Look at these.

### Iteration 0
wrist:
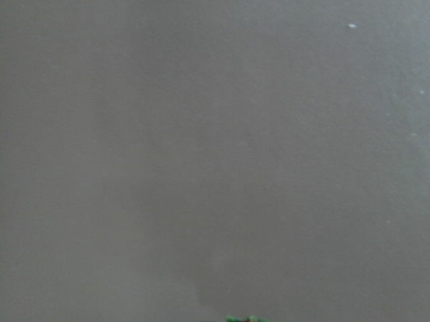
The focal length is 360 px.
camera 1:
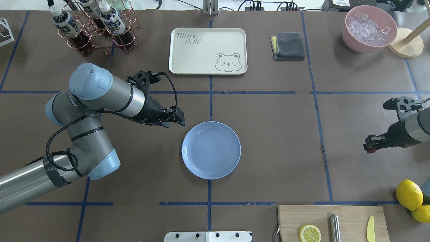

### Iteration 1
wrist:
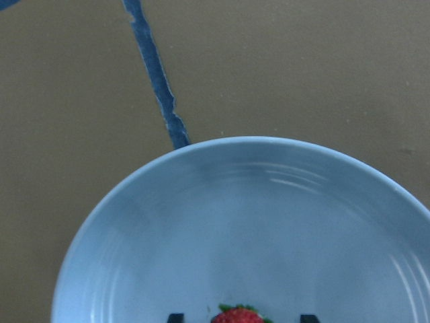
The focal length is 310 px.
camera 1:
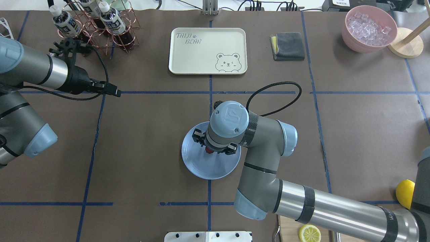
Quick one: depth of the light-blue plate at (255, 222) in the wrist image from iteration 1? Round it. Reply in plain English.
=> Approximately 0.16m.
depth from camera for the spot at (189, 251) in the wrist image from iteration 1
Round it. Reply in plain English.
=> Roughly 0.16m.
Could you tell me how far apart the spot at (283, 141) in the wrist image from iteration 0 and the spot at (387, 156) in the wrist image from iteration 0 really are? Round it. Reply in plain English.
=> My estimate is 0.05m.
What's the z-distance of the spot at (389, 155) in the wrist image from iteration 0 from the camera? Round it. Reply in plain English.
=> It's roughly 0.17m from the lens.
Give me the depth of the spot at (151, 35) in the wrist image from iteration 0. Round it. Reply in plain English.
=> Roughly 0.18m.
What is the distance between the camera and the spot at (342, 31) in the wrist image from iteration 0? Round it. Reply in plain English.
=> It's 0.17m away.
